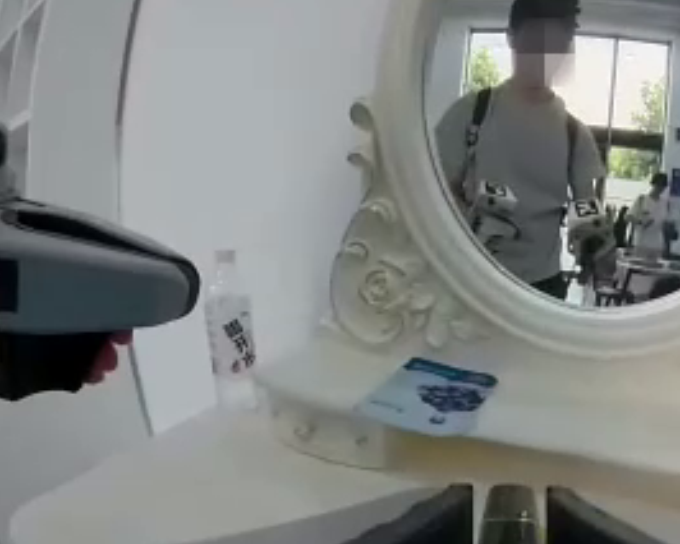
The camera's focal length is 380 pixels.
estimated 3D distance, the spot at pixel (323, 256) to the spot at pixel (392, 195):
0.130 metres
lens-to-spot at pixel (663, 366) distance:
0.299 metres
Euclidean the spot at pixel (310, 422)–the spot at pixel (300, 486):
0.071 metres
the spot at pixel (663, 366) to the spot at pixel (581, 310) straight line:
0.114 metres
